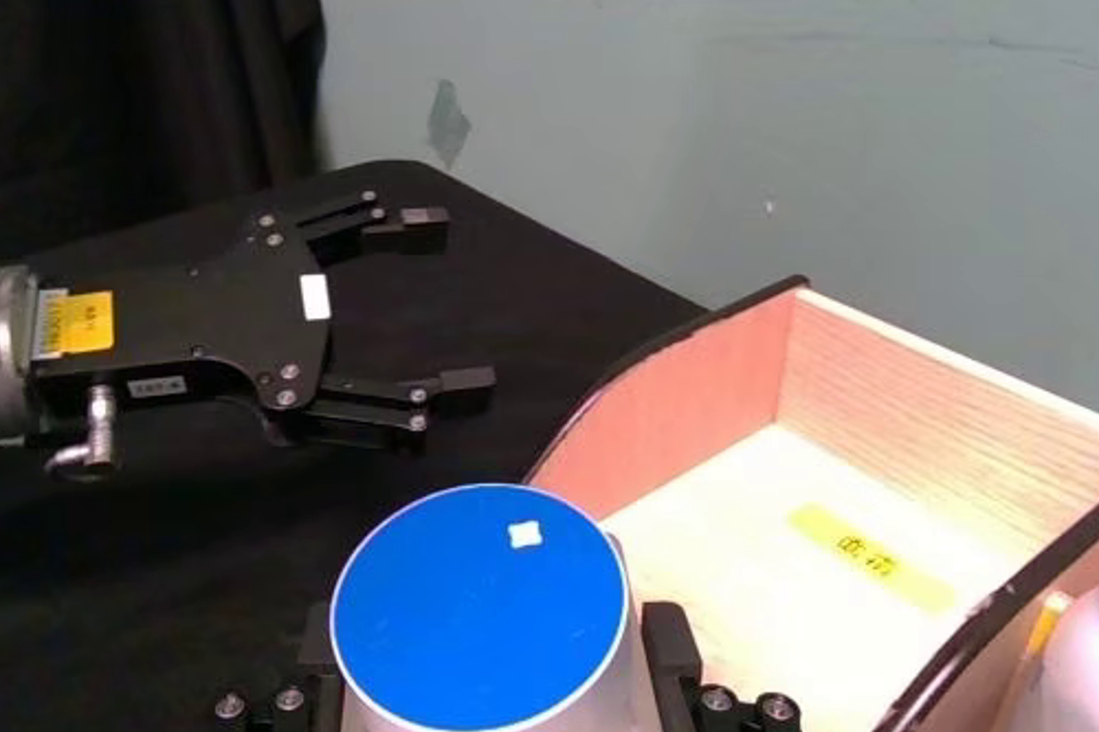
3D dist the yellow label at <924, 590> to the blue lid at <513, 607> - 16.6 cm.
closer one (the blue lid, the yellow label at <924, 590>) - The blue lid.
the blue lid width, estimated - 4.6 cm.
